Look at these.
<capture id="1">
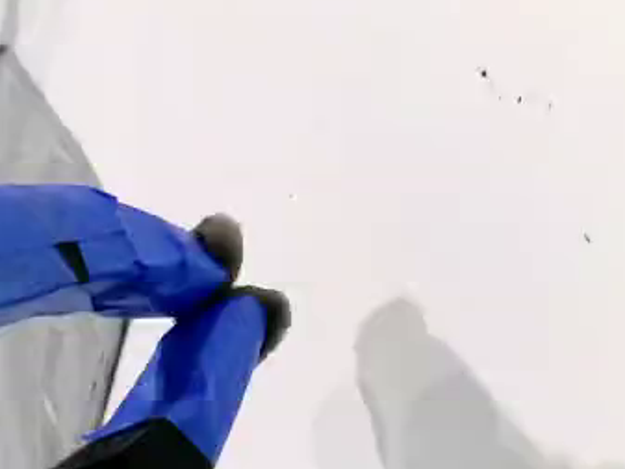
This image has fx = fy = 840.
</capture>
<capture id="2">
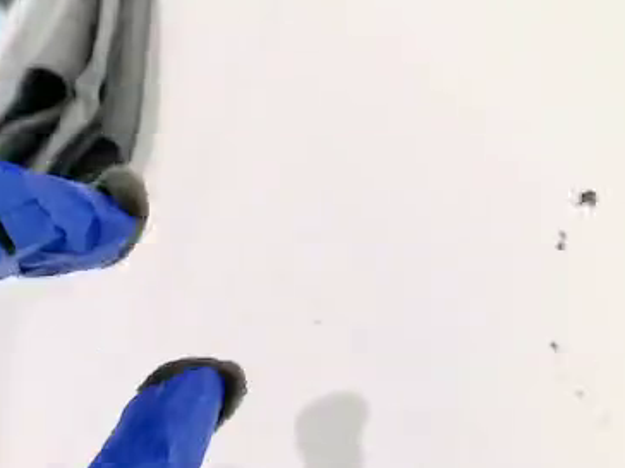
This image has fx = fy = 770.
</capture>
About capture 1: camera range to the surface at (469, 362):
0.140 m
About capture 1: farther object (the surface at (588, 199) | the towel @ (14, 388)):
the towel @ (14, 388)
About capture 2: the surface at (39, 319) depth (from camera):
0.333 m
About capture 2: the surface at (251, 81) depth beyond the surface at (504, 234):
0.131 m
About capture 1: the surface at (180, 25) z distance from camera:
0.284 m
